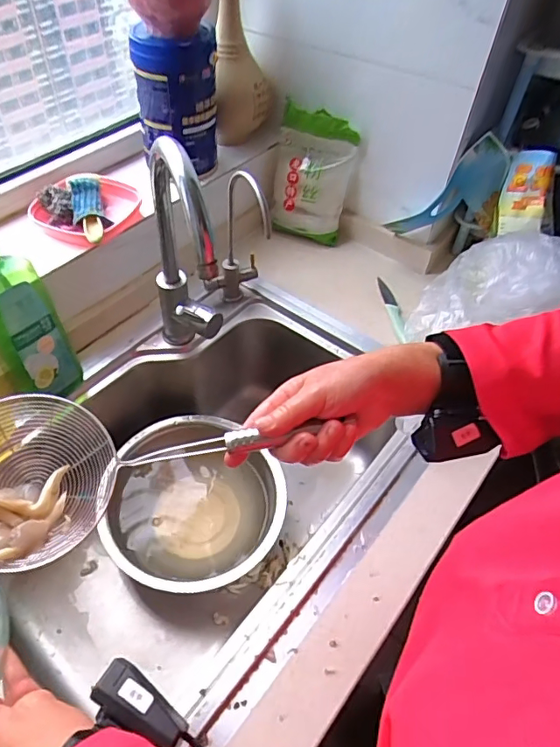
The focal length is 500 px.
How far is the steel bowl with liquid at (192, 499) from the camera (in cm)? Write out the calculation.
Edge pixels: (98, 522), (284, 522)
True span ≈ 28.4 cm
Span in the image = 284 - 98 = 186 px
Depth = focal length × true span / span in the image = 500 × 28.4 / 186 = 76.3 cm
